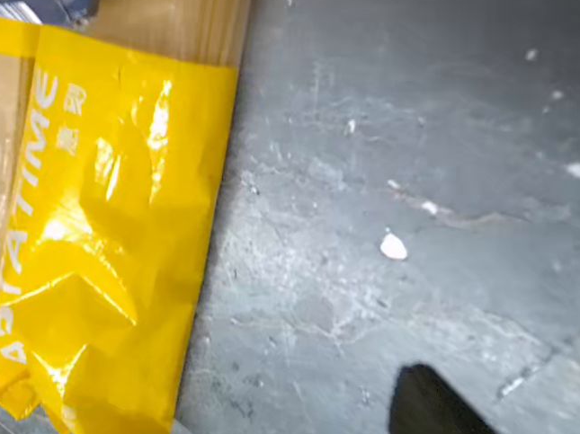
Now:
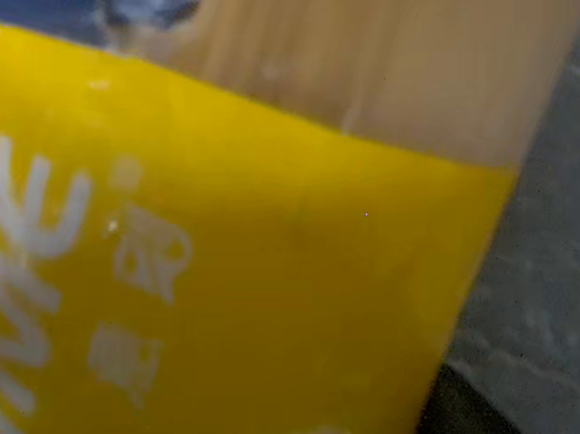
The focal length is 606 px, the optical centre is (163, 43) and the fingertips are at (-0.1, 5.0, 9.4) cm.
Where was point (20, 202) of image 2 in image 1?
[46, 87]
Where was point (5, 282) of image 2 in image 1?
[43, 115]
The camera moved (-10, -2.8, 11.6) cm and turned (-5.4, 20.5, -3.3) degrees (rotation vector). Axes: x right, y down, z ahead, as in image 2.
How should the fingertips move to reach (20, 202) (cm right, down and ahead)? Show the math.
Same point in image 1: (46, 87)
Lens distortion: small
Corrected for the turn = (46, 87) rotated by (5.4, -20.5, 3.3) degrees = (-208, 17)
Disparity in x = -208 - 20 = -228 px
Pixels from centre = -208 - 163 = -371 px
Depth = (focal length * move right - pixels from centre * move ahead) / disparity = (606 * (-10) - (-371) * 11.6) / (-228) = (-6060 - (-4303.6)) / (-228) = -1756.4 / (-228) = 7.7 cm
Right of the camera = (x - centre x) * depth / focal length = (20 - 163) * 7.7 / 606 = -1.8 cm
Down from the camera = (y - centre y) * depth / focal length = (202 - 43) * 7.7 / 606 = 2.0 cm
Offset = (right, down, depth) - fingertips = (-1.8, 2.0, 7.7) - (-0.1, 5.0, 9.4) = (-1.7, -3.0, -1.7) cm
Is that point where the fingertips would close? no
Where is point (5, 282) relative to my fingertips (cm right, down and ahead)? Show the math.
Same point in image 1: (43, 115)
Lens distortion: small
Corrected for the turn = (43, 115) rotated by (5.4, -20.5, 3.3) degrees = (-213, 49)
Disparity in y = 49 - 282 = -233 px
Pixels from centre = 49 - 43 = 6 px
Depth = (focal length * move down - pixels from centre * move ahead) / disparity = (606 * (-2.8) - 6 * 11.6) / (-233) = (-1696.8 - 69.6) / (-233) = -1766.4 / (-233) = 7.6 cm
Right of the camera ≈ -2.0 cm
Down from the camera ≈ 2.8 cm
Offset = (right, down, depth) - fingertips = (-2.0, 2.8, 7.6) - (-0.1, 5.0, 9.4) = (-1.9, -2.2, -1.8) cm
Is that point where the fingertips would close? no
